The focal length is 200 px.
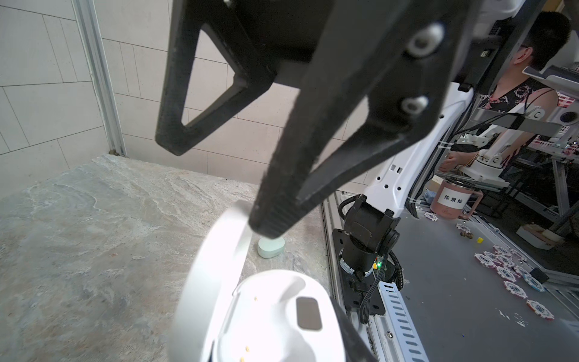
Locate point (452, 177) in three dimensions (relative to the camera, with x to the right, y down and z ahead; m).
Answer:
(0.576, -0.045, 0.670)

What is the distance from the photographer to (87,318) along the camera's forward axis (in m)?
0.284

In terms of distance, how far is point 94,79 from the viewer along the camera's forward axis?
0.594 metres

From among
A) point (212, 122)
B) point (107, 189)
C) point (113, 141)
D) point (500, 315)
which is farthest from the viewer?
point (113, 141)

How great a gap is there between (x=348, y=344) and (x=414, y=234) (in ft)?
2.059

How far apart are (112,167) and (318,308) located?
0.749 meters

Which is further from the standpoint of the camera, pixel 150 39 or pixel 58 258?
pixel 150 39

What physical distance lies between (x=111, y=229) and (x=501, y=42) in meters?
0.684

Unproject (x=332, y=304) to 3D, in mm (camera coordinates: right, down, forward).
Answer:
(19, 38, 73)

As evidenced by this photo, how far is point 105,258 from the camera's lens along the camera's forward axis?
1.183ft

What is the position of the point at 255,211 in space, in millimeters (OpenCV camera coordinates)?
(-8, 6, 64)

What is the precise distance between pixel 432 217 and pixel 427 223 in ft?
0.174

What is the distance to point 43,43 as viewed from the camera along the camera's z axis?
473 millimetres

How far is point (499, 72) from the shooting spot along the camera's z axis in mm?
260

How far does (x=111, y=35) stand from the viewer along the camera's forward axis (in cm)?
55.9

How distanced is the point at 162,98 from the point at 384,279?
482mm

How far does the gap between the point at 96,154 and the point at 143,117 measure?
0.600ft

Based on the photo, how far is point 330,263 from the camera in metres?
0.441

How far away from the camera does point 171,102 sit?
9.8cm

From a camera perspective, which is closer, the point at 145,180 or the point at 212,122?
the point at 212,122

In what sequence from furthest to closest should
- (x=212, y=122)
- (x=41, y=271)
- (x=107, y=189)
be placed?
(x=107, y=189) → (x=41, y=271) → (x=212, y=122)

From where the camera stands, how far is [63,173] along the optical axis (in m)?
0.545
